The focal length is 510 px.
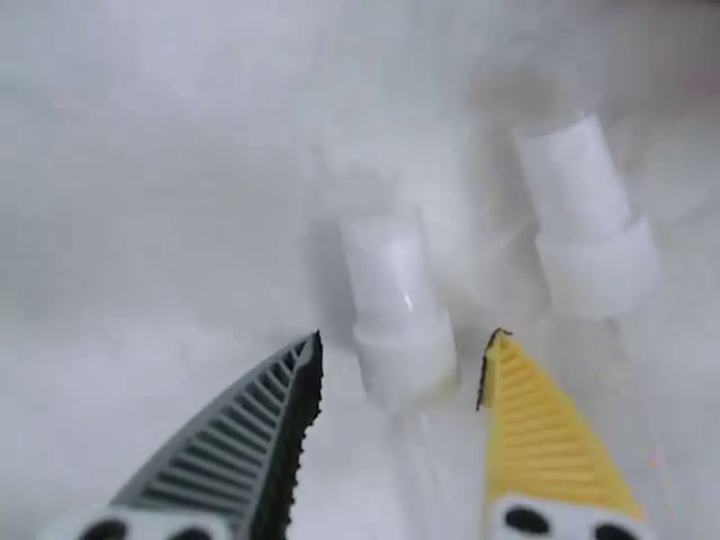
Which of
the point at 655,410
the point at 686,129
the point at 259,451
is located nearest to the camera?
the point at 259,451

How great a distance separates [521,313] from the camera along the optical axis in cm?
12.6

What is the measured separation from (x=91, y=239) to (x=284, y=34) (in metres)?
0.063

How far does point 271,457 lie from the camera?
3.53 inches

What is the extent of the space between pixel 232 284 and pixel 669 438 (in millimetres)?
123

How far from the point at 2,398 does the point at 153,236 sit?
2.35 inches

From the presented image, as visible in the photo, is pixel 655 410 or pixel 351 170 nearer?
pixel 351 170

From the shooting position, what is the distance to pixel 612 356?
0.426 feet

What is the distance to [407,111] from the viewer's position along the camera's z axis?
4.35 inches

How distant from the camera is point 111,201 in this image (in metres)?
0.114

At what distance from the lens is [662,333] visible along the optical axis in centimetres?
12.8

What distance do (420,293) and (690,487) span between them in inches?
4.03

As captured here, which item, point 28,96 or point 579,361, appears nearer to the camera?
point 28,96

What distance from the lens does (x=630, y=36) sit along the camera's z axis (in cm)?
10.7

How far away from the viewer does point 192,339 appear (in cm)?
12.5

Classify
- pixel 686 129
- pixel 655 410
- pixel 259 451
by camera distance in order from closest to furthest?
pixel 259 451
pixel 686 129
pixel 655 410

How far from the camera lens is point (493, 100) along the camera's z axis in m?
0.110

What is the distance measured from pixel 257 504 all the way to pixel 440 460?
0.071 metres

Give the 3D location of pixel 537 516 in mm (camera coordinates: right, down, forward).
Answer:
(26, 36, 75)

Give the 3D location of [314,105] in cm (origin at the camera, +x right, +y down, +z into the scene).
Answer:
(-1.0, -3.6, 10.9)

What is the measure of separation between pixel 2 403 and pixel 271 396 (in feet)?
0.255

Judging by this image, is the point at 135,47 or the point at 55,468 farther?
the point at 55,468

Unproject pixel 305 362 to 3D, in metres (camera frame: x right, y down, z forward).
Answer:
(-0.012, 0.020, 0.111)
